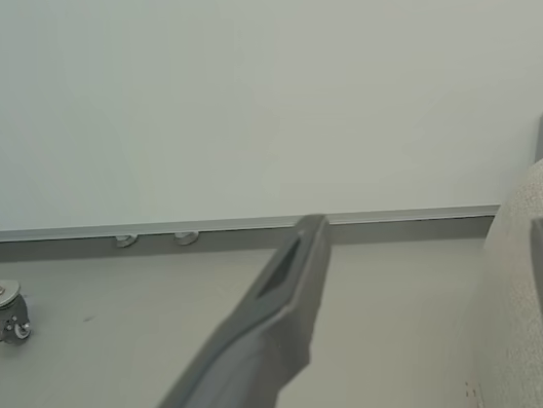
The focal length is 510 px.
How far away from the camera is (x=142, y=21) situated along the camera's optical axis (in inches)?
24.48

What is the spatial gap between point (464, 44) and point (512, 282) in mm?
345

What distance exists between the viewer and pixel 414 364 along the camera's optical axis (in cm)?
60.3

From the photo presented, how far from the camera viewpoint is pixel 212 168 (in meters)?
0.732

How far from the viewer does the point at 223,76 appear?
64.5 centimetres

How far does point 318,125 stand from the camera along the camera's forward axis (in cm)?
66.0

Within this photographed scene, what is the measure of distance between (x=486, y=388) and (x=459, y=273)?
0.336 m

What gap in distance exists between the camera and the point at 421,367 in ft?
1.953

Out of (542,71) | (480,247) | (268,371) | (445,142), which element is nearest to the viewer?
(268,371)

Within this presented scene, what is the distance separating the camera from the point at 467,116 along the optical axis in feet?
1.998

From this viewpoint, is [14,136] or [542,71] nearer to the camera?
[542,71]

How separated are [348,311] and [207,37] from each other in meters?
0.391

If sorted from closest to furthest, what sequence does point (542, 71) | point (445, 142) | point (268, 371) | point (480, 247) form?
point (268, 371) → point (542, 71) → point (445, 142) → point (480, 247)

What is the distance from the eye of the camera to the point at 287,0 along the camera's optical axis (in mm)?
571

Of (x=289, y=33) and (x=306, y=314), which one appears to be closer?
(x=306, y=314)

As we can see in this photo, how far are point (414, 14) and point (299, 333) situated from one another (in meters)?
0.539

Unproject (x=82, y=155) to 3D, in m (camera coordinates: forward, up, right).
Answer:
(0.758, 0.065, -0.243)

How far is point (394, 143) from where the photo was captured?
65.3 centimetres

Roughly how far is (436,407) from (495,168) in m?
0.320

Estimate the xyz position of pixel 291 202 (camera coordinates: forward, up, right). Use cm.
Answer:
(74.5, 0.1, 2.9)

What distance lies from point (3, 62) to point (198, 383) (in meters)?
0.712

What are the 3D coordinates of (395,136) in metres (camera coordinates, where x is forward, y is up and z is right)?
(0.647, 0.089, 0.160)

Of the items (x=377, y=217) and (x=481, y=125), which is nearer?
(x=481, y=125)
